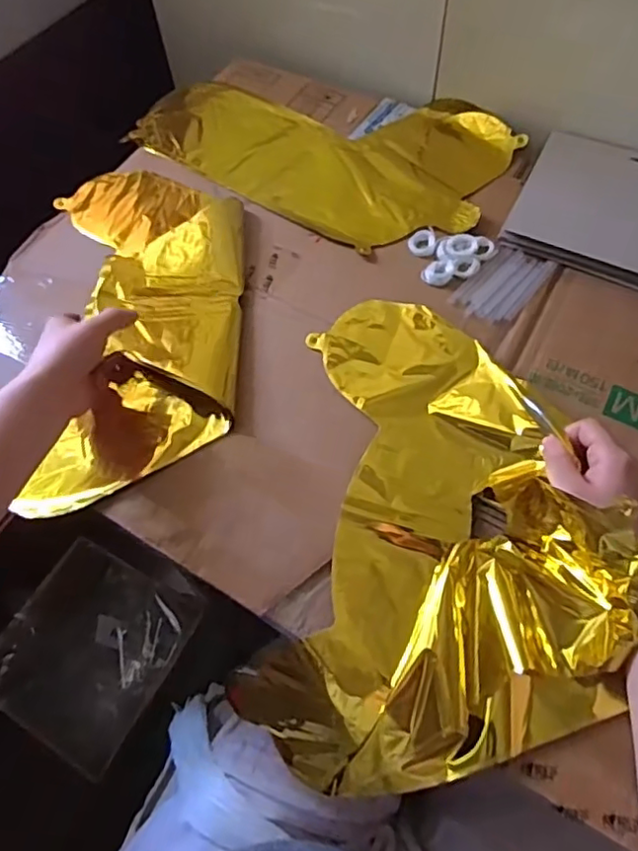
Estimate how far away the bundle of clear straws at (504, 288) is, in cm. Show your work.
Endpoints: (531, 255), (474, 317)
Physical span ≈ 7.9 cm
Apparent span = √((531 - 474)² + (317 - 255)²) = 84 px
Focal length ≈ 610 px
Distance from the camera = focal length × physical span / apparent span = 610 × 7.9 / 84 = 57.4 cm
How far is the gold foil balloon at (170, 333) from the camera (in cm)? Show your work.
Endpoints: (127, 171), (77, 511)
Physical span ≈ 32.6 cm
Apparent span = √((127 - 77)² + (511 - 171)²) = 344 px
Distance from the camera = focal length × physical span / apparent span = 610 × 32.6 / 344 = 57.8 cm
